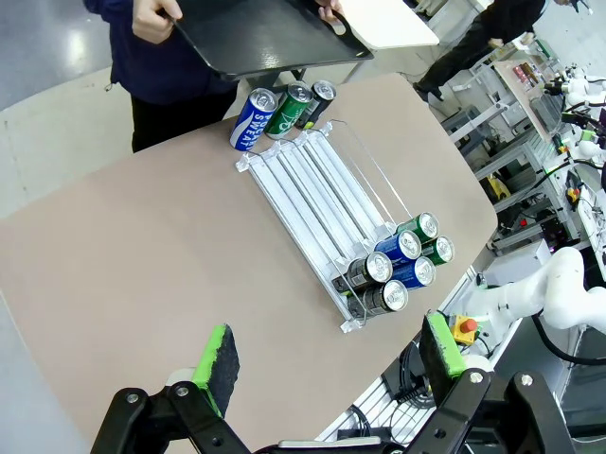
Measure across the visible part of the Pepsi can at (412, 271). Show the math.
Physical size ≈ 4.5 cm
Edges: (409, 263), (419, 287)
Size in pixels = √((419 − 409)² + (287 − 263)²) = 26 px
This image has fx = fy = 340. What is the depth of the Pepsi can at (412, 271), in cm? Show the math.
Depth = focal length × physical size / size in pixels = 340 × 4.5 / 26 = 58.8 cm
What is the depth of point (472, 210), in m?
0.932
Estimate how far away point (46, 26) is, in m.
1.411
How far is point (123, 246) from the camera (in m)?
0.498
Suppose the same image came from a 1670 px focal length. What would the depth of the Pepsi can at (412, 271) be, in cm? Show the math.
Depth = focal length × physical size / size in pixels = 1670 × 4.5 / 26 = 289.0 cm
